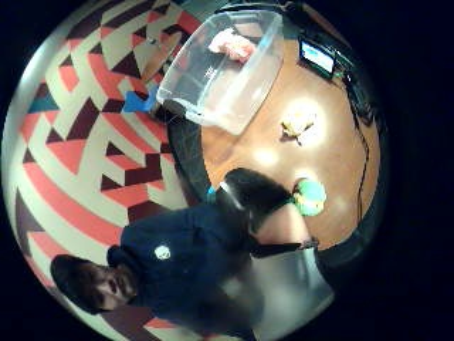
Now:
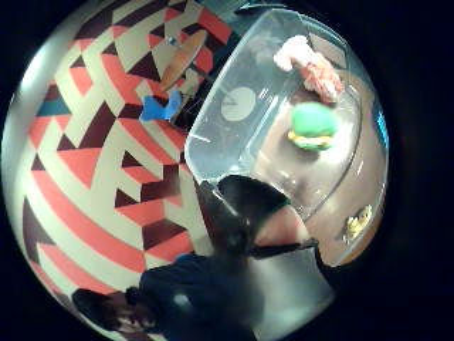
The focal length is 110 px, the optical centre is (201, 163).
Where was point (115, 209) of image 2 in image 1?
[101, 193]
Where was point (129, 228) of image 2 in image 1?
[115, 209]
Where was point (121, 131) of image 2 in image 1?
[105, 124]
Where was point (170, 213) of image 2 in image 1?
[154, 196]
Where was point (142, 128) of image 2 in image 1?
[124, 121]
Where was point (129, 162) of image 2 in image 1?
[113, 151]
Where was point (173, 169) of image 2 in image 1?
[155, 158]
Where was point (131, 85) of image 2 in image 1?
[114, 82]
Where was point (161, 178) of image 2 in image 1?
[143, 165]
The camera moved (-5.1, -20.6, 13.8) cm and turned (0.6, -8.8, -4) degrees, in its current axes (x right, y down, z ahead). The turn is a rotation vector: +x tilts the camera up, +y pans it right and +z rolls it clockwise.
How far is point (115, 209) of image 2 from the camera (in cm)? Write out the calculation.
In image 1: (101, 193)
Lens distortion: too large to triangulate
Depth ≈ 84.5 cm
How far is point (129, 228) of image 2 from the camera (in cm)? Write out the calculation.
In image 1: (115, 209)
Lens distortion: too large to triangulate
Depth ≈ 81.8 cm
